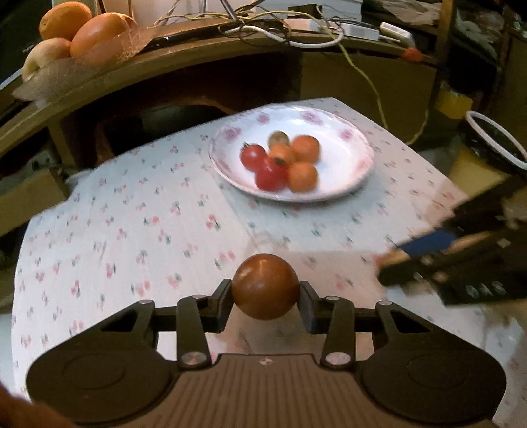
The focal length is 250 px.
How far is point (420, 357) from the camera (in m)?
0.051
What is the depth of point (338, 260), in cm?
20.5
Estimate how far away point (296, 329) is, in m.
0.171
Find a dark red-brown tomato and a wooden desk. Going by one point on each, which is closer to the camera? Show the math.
Dark red-brown tomato: at (265, 286), depth ≈ 13.4 cm
Wooden desk: at (197, 49), depth ≈ 25.6 cm
Compare the depths: 13.4 < 25.6
Closer to the camera: dark red-brown tomato
